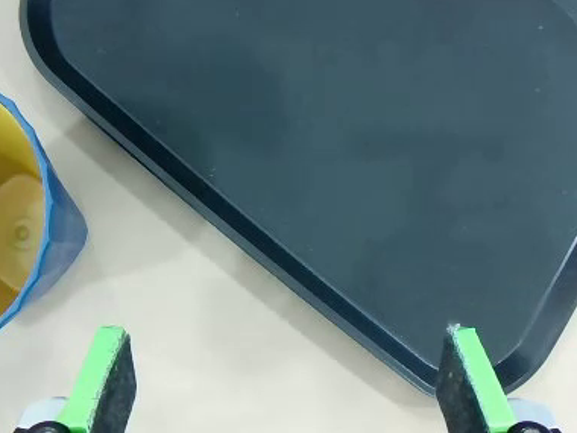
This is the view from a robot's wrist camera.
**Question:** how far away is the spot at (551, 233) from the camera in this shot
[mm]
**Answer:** 296 millimetres.

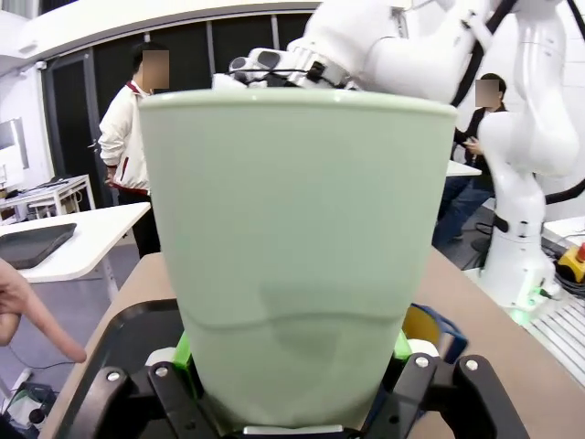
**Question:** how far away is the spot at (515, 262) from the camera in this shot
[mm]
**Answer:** 566 millimetres.

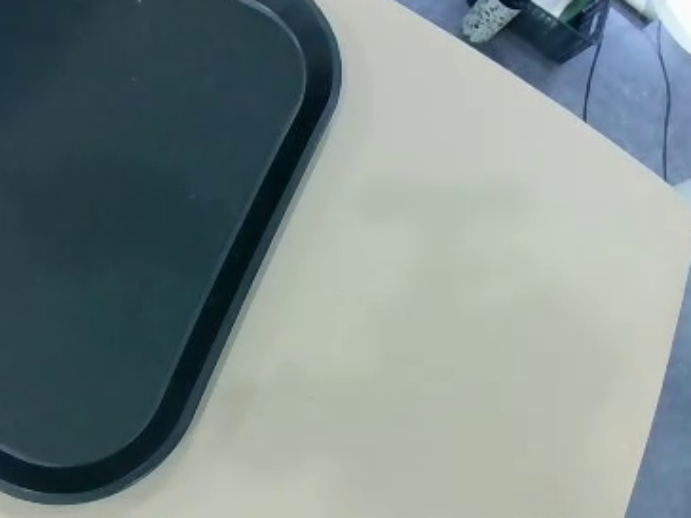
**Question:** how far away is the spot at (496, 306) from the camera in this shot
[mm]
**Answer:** 338 millimetres.

